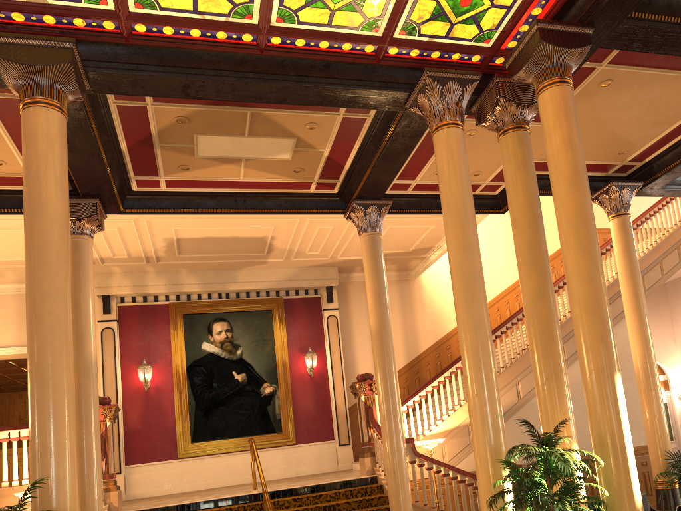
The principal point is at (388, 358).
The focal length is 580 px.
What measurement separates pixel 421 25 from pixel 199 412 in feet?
30.6

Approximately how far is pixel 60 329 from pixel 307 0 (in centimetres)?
366

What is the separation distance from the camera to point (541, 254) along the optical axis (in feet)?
20.6

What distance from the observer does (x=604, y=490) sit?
16.1ft

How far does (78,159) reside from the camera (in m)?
6.99

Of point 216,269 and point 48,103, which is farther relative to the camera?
point 216,269

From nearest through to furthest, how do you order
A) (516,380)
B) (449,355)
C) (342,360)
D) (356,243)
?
(516,380) → (356,243) → (342,360) → (449,355)

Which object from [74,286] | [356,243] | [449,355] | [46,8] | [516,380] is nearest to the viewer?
[46,8]

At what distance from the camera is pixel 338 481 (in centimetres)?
953

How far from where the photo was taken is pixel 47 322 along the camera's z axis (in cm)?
477

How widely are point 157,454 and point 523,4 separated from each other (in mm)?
10604

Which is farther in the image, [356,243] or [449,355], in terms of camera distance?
[449,355]

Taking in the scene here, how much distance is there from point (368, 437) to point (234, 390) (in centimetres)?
437

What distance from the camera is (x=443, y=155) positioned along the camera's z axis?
6.22 metres

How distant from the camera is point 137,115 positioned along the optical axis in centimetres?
678

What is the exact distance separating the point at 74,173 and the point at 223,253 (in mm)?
4703

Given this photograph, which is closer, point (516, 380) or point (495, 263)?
point (516, 380)

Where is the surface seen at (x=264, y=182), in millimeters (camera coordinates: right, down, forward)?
(-1899, -2690, 8845)

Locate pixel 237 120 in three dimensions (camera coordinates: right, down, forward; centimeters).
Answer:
(-188, -293, 714)

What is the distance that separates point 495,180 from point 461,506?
225 inches

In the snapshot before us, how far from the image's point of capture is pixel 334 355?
45.0 feet

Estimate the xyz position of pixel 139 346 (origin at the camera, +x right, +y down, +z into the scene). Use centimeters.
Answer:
(-536, -25, 1259)

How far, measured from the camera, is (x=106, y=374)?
12.2 meters
